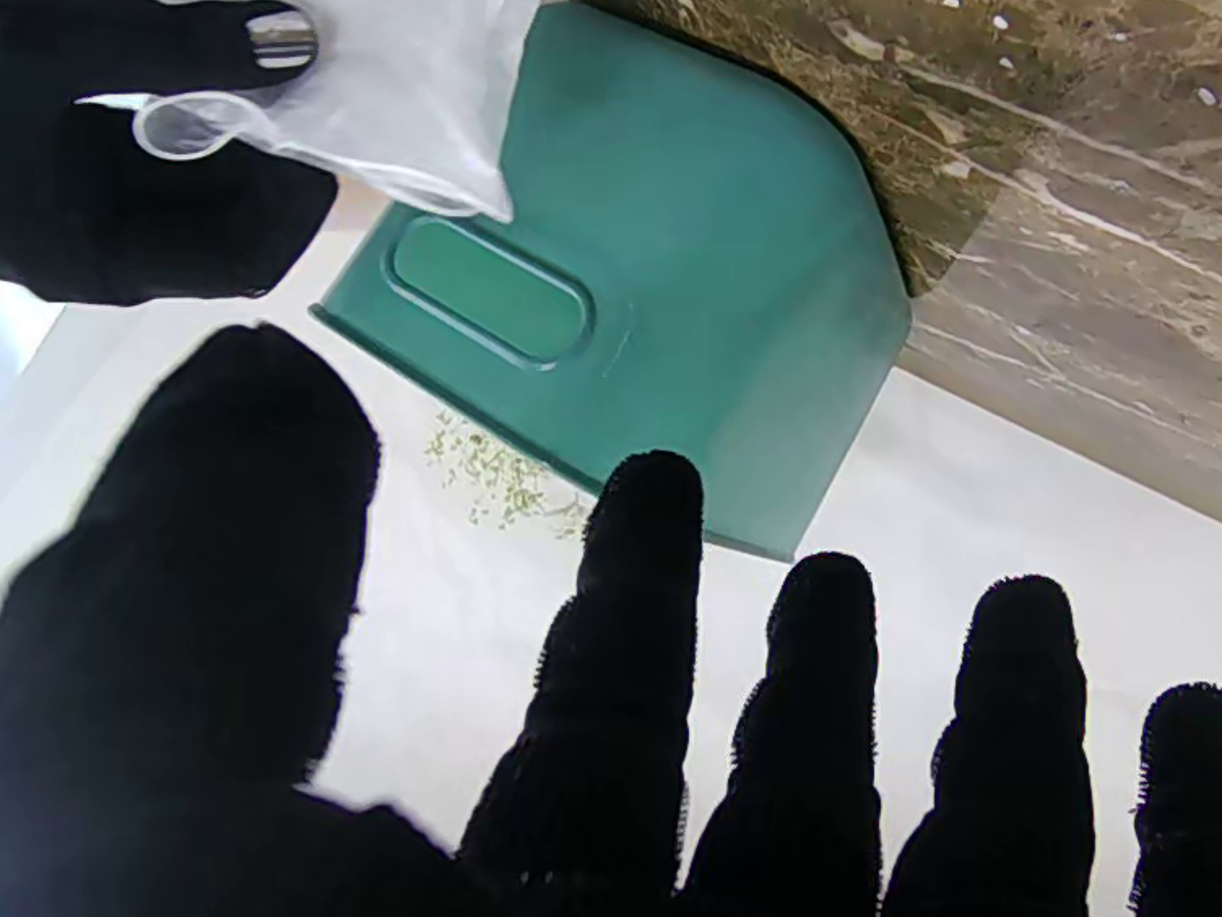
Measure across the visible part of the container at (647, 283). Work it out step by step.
Physical size: about 14.4 cm
Edge pixels: (534, 459), (775, 80)
Apparent size = sqrt((775 - 534)^2 + (459 - 80)^2) = 449 px
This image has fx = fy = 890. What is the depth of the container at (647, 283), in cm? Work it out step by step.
Depth = focal length * physical size / apparent size = 890 * 14.4 / 449 = 28.5 cm
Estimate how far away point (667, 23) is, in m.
0.303
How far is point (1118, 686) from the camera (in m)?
0.542
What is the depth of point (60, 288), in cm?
25.1
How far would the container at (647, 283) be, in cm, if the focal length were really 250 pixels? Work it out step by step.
Depth = focal length * physical size / apparent size = 250 * 14.4 / 449 = 8.0 cm
